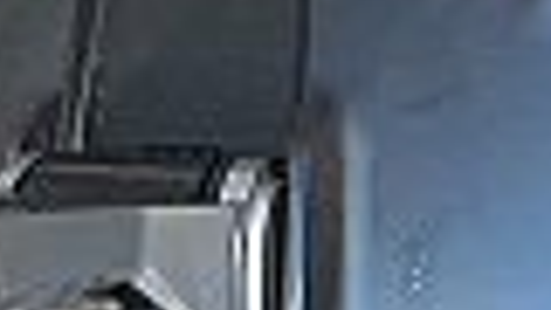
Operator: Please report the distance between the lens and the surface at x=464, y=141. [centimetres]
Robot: About 39.1 centimetres.
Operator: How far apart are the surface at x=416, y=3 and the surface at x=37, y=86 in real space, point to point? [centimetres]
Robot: About 28.9 centimetres.
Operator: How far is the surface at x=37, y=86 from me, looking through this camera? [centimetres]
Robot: About 46.3 centimetres.
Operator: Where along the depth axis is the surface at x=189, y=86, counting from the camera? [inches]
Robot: About 17.8 inches.
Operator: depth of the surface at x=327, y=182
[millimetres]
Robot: About 398 millimetres.
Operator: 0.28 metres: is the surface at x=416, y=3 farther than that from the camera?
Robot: Yes.
